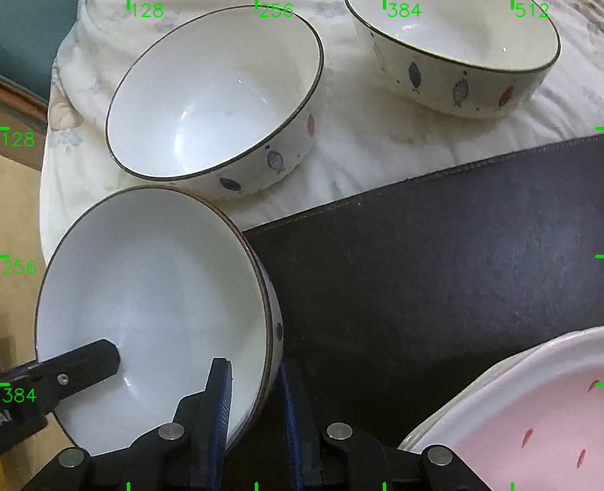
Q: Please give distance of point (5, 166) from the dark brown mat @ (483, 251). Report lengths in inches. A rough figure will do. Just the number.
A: 75
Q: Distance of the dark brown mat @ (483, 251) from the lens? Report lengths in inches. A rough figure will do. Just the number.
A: 5
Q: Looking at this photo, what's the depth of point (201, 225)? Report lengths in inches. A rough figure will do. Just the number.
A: 5
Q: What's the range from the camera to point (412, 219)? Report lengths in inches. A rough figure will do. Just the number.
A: 6
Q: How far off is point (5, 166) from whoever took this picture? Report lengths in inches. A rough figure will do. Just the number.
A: 45
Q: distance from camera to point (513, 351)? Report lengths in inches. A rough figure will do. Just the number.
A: 5
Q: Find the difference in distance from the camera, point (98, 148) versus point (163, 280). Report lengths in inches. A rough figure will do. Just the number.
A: 3
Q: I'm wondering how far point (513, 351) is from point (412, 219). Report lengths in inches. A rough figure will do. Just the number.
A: 3
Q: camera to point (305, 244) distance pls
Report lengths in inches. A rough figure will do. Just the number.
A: 6
